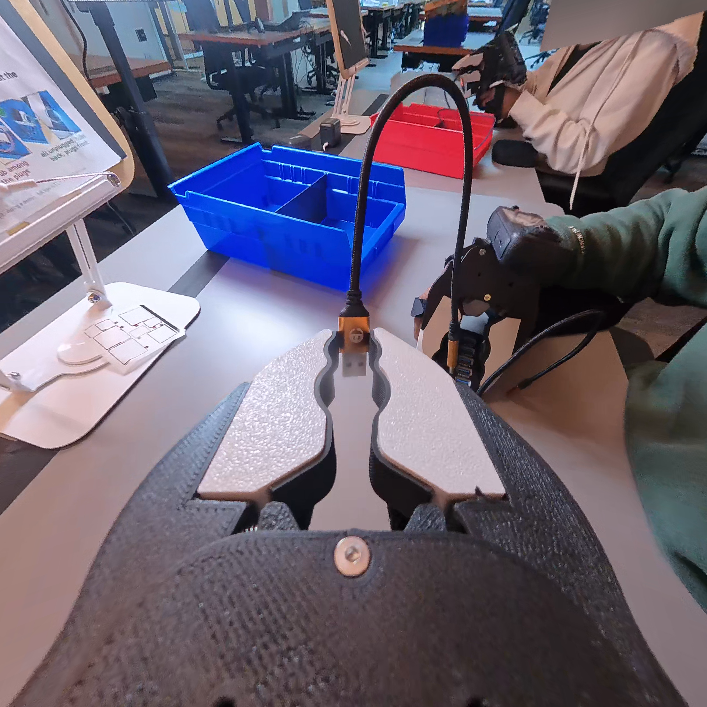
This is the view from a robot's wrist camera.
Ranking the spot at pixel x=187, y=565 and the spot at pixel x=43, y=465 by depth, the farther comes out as the spot at pixel x=43, y=465.
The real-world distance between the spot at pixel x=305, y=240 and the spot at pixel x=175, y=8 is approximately 6.903 metres.
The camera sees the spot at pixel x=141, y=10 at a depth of 4.190 metres.
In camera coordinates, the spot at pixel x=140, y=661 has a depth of 0.039 metres.
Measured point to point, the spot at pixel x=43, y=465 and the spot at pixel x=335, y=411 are 0.274 metres apart.
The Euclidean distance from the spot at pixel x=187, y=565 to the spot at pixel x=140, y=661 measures 0.011 metres.
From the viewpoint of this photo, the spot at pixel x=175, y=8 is 4.406 metres away.
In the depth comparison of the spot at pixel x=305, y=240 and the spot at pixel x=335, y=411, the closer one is the spot at pixel x=335, y=411.
